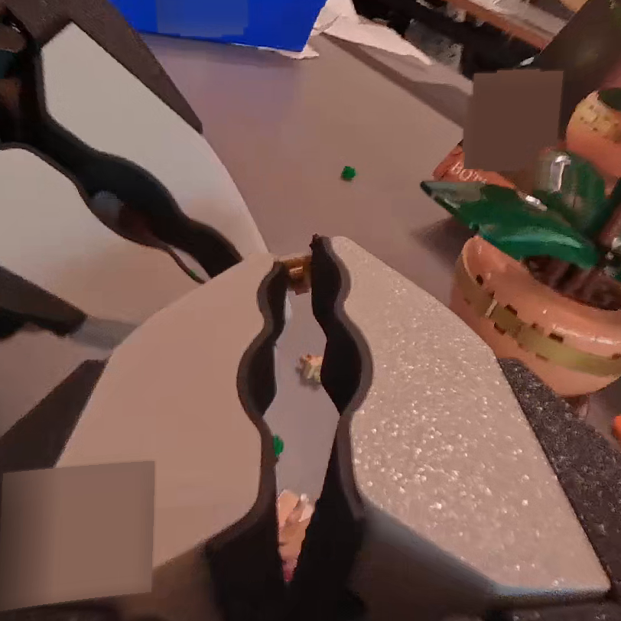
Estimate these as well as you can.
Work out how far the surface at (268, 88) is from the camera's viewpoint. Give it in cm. about 54.2 centimeters
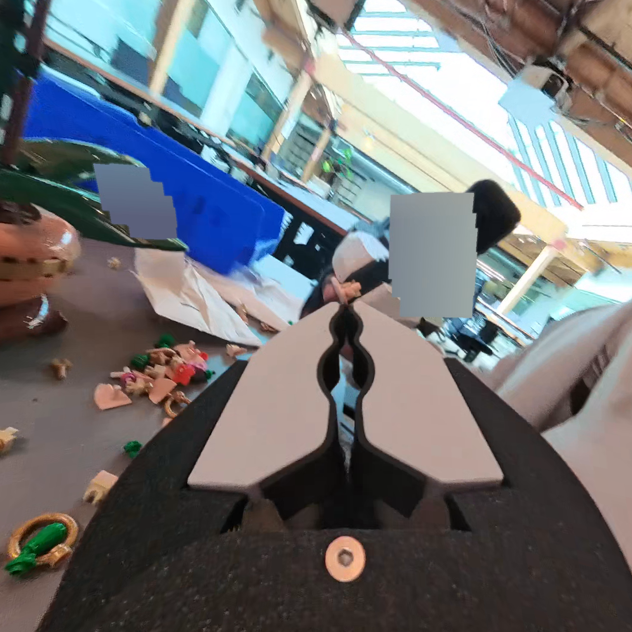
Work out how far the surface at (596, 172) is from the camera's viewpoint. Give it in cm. about 464.1 centimeters
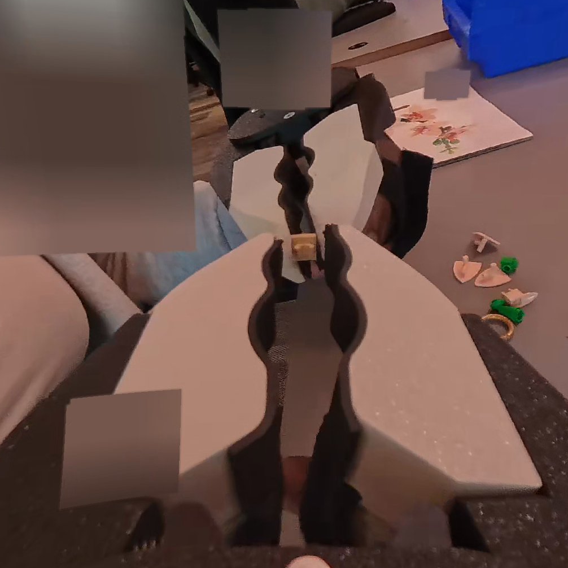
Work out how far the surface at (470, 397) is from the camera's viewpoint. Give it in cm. about 7.4 centimeters
